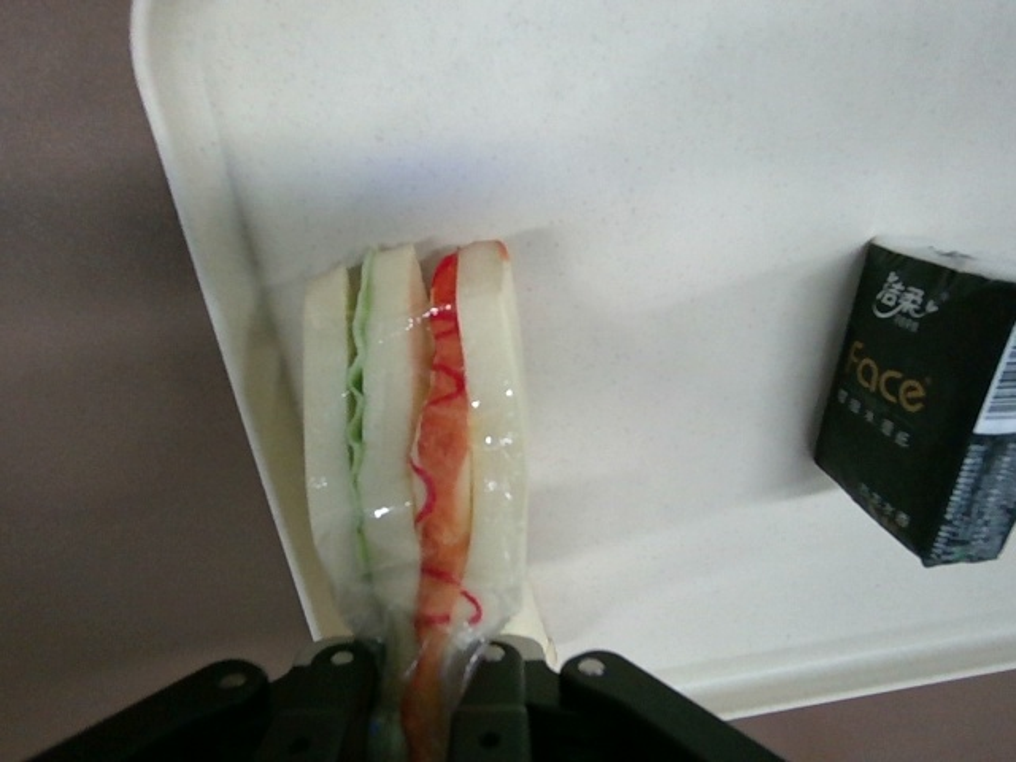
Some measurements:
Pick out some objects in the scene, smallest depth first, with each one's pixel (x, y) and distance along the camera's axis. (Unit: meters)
- black tissue pack: [918, 427], 0.150 m
- white tray: [685, 197], 0.161 m

